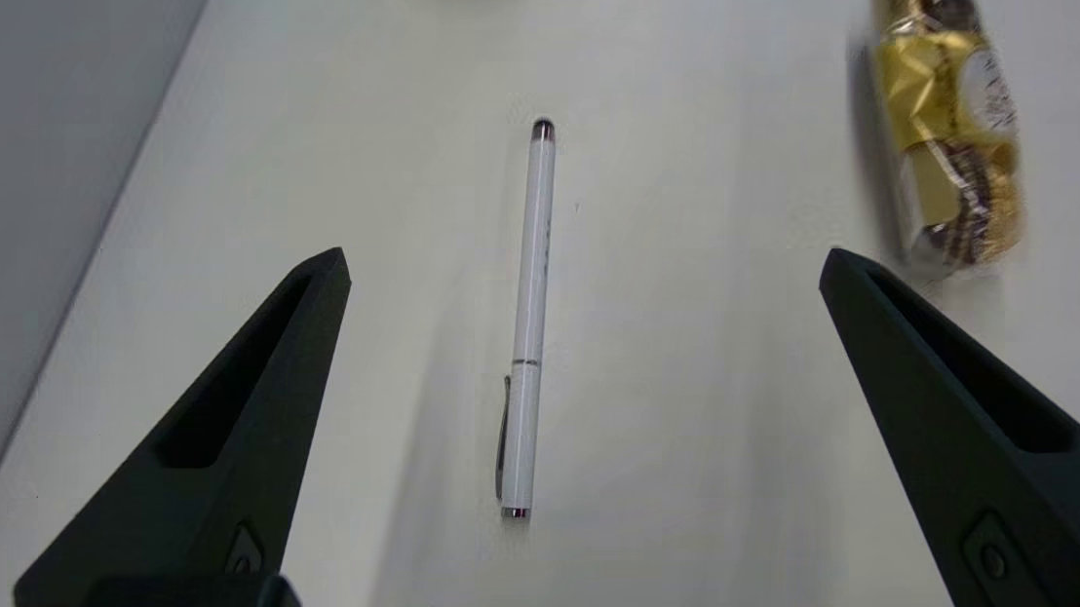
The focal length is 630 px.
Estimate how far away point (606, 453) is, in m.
0.20
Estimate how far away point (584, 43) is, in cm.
25.2
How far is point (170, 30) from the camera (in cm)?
25.0
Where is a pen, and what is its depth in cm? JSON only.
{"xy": [534, 249], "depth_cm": 22.1}
